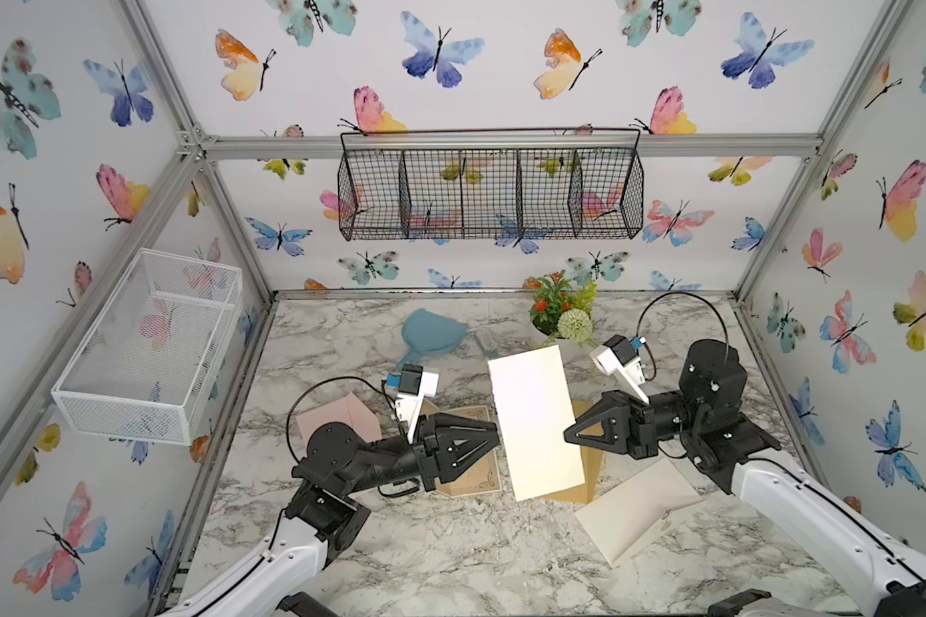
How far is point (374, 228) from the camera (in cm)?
100.1
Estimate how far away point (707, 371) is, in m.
0.586
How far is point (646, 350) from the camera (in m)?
0.645
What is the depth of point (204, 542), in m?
0.862
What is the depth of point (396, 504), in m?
0.903
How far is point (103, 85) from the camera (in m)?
0.757
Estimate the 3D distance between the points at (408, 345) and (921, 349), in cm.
91.0
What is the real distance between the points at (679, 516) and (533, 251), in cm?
65.0
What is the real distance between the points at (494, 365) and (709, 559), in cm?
54.0
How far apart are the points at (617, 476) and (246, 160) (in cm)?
94.7
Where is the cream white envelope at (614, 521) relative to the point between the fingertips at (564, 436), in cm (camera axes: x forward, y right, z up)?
23.8, 12.8, -19.3
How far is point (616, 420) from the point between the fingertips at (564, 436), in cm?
6.8
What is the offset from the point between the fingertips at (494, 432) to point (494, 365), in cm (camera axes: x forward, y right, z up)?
0.0, 0.0, 8.7
